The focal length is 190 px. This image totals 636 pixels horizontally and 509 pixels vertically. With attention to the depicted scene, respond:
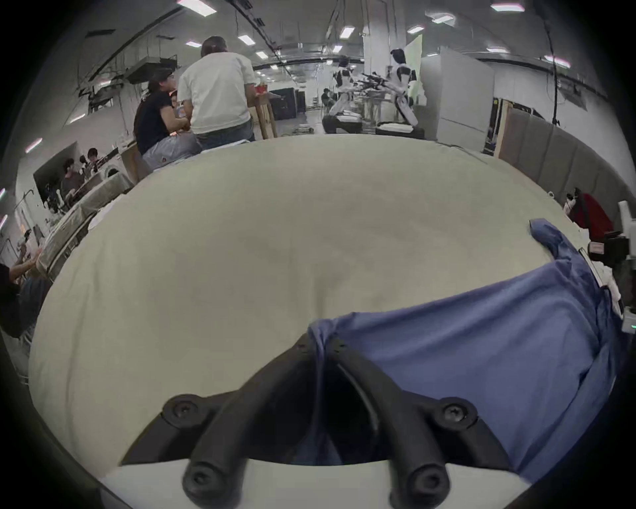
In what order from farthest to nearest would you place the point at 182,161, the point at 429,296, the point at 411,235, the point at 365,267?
the point at 182,161 → the point at 411,235 → the point at 365,267 → the point at 429,296

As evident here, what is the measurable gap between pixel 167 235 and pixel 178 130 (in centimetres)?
122.2

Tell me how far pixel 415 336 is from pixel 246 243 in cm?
19.2

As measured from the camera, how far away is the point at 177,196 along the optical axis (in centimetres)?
34.5

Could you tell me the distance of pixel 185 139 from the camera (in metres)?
0.899

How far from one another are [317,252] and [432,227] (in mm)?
154

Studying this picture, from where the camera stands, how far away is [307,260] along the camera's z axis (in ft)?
0.603

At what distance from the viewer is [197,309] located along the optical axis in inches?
5.78

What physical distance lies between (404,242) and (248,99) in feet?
4.203

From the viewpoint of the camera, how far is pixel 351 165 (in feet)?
1.234

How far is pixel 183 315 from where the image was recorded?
0.141 m

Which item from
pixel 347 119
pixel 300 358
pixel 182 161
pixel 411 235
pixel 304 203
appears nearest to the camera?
pixel 300 358

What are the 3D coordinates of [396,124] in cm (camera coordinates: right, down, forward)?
(108.6, -183.7, 209.4)

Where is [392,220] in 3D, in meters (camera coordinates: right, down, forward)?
(0.095, -0.045, 0.227)

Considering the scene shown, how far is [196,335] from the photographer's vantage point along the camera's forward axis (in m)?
0.129

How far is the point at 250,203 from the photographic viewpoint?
276 mm

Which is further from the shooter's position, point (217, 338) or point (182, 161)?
point (182, 161)

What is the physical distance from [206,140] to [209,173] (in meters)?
0.733

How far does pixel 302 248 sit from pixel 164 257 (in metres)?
0.192

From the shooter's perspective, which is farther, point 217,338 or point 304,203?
point 304,203

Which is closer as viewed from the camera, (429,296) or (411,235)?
(429,296)

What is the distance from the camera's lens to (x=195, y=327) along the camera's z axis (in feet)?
0.439

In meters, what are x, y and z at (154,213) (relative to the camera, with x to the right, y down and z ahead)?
(-0.357, -0.091, 0.303)
